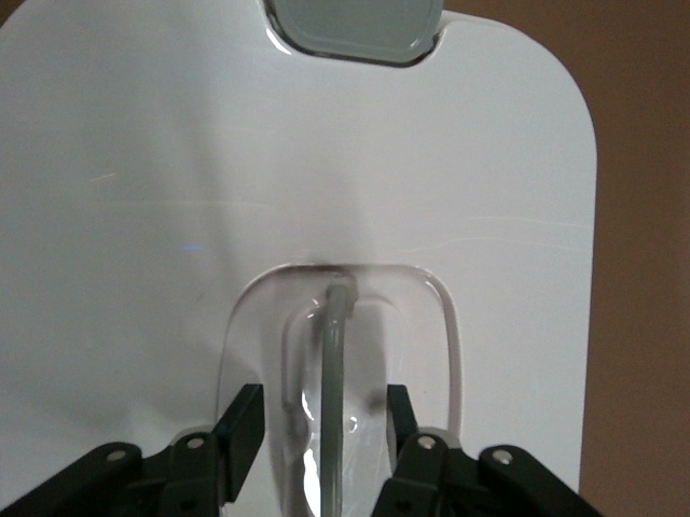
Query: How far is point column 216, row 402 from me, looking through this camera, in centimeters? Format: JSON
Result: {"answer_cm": 15.0}
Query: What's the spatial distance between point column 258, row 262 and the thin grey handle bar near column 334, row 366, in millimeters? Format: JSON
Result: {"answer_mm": 47}
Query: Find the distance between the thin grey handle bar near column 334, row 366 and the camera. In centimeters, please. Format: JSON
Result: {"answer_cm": 15.4}
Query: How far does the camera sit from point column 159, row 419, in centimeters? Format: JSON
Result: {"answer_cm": 14.6}
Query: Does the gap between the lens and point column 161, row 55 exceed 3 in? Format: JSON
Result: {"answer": true}
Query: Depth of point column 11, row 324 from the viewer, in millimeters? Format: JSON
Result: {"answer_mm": 127}
